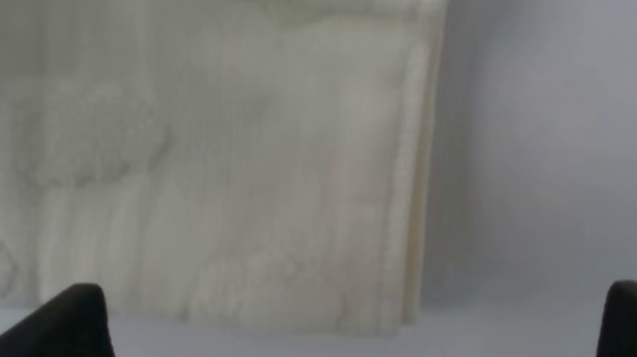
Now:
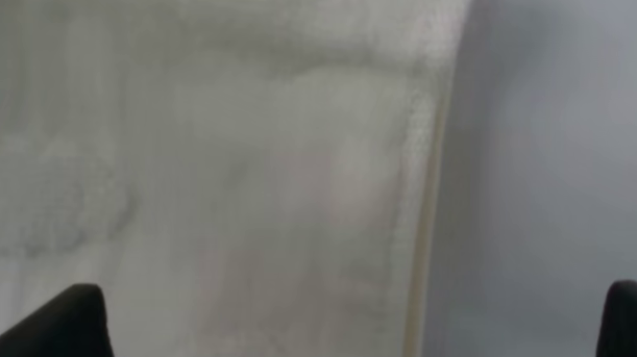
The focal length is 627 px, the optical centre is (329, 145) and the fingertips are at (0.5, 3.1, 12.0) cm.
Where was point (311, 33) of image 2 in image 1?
out of view
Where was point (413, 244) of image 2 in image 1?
[412, 172]
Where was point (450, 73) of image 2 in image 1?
[441, 22]
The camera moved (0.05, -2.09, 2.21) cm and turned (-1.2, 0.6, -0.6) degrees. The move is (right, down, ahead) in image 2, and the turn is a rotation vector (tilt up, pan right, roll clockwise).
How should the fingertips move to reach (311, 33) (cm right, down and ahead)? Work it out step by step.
Same point in image 1: out of view, so can't triangulate
Estimated depth: about 14.8 cm
Right of the camera = (x - centre x) * depth / focal length = (311 - 329) * 14.8 / 627 = -0.4 cm
Down from the camera = (y - centre y) * depth / focal length = (33 - 145) * 14.8 / 627 = -2.6 cm
Offset = (right, down, depth) - fingertips = (-0.4, -2.6, 14.8) - (0.5, 3.1, 12.0) = (-0.9, -5.7, 2.8) cm
Between the fingers? no
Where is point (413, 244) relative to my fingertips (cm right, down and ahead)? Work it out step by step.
Same point in image 1: (412, 172)
Lens distortion: small
With the camera's turn undone = (412, 172) rotated by (1.2, -0.6, 0.6) degrees = (405, 160)
Parallax in y = 160 - 244 = -84 px
Pixels from centre = 160 - 145 = 15 px
Depth = (focal length * move down - pixels from centre * move ahead) / parallax = (627 * (-2.09) - 15 * 2.21) / (-84) = (-1310.43 - 33.15) / (-84) = -1343.58 / (-84) = 16.0 cm
Right of the camera = (x - centre x) * depth / focal length = (413 - 329) * 16.0 / 627 = 2.1 cm
Down from the camera = (y - centre y) * depth / focal length = (244 - 145) * 16.0 / 627 = 2.5 cm
Offset = (right, down, depth) - fingertips = (2.1, 2.5, 16.0) - (0.5, 3.1, 12.0) = (1.6, -0.6, 4.0) cm
Between the fingers? no
